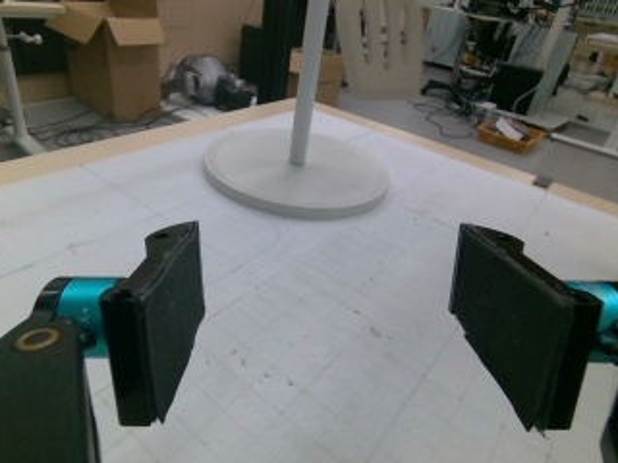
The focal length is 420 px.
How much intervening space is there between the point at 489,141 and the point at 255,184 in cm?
279.3

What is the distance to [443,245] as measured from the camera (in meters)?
0.39

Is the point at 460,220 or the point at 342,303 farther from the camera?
the point at 460,220

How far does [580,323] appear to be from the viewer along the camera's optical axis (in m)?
0.07

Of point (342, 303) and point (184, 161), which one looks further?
point (184, 161)

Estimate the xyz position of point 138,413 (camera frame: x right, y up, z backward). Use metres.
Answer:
(-0.031, -0.033, -0.074)

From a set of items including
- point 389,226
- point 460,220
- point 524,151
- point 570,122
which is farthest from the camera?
point 570,122

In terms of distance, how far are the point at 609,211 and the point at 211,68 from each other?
2404mm

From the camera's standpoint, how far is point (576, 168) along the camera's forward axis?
268.5 centimetres

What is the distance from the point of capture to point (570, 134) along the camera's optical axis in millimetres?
3331

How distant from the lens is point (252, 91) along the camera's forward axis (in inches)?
96.75

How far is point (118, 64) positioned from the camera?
2.09 m

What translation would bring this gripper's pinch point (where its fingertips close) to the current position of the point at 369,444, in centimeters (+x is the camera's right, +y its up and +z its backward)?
(2.7, -10.2, -10.2)

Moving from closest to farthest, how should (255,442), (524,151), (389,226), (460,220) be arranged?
(255,442) → (389,226) → (460,220) → (524,151)

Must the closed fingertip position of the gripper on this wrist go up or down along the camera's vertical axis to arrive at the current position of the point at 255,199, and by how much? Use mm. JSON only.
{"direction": "up", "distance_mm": 38}

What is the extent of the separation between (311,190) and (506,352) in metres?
0.35

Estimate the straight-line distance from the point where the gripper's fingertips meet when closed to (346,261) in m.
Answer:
0.24

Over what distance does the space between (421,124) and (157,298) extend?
3167mm

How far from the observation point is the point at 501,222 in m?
0.45

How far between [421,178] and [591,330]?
0.47 metres

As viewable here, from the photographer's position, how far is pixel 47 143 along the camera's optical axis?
1900 millimetres

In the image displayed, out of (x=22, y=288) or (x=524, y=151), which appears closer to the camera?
(x=22, y=288)

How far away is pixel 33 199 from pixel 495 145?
2.93 m

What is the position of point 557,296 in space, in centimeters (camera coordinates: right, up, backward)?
(4.1, -1.1, -7.2)

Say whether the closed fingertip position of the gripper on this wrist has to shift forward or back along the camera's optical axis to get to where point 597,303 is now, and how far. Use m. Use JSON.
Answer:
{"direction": "back", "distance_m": 0.046}

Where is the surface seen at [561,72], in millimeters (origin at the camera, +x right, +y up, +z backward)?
(2157, 1367, -3681)

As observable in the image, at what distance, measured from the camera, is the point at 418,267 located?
35.7 cm
